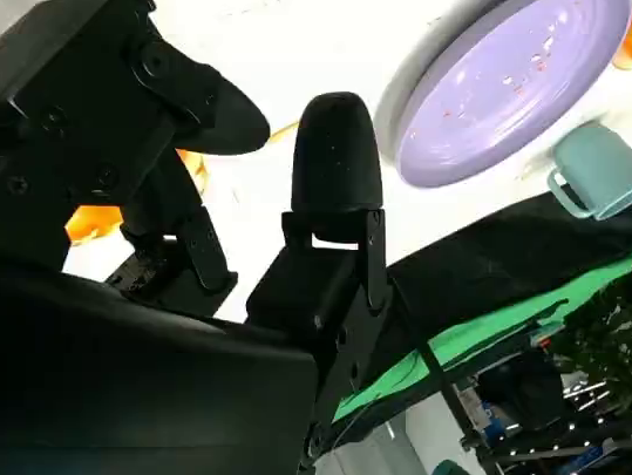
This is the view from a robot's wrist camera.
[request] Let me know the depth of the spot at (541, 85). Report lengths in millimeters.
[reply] ~380 mm
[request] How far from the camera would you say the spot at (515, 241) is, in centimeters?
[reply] ~93.4 cm
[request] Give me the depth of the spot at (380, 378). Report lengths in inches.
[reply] ~33.1 in
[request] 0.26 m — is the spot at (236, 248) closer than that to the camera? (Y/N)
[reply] N
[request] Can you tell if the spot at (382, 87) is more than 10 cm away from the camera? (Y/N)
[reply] Y
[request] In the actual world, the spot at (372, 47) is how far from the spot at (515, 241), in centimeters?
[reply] ~77.2 cm
